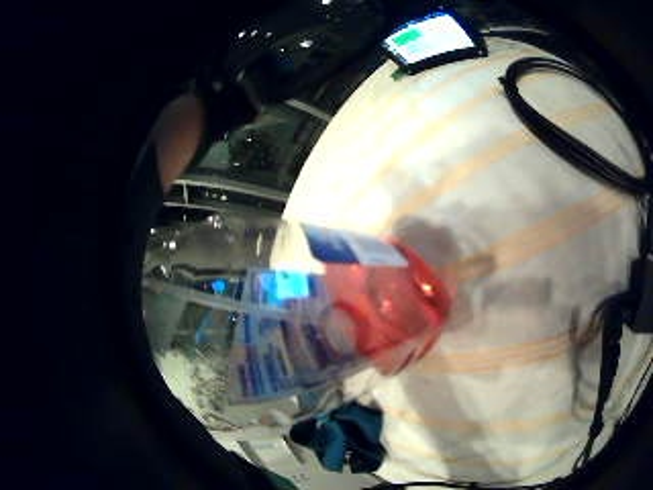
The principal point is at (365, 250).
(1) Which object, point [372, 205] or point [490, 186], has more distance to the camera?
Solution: Point [372, 205].
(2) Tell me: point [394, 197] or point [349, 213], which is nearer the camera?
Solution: Point [394, 197].
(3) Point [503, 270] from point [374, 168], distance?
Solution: Around 17.6 cm.
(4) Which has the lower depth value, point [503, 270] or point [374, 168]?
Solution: Point [503, 270].
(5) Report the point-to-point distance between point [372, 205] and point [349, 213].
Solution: Around 4.5 cm.
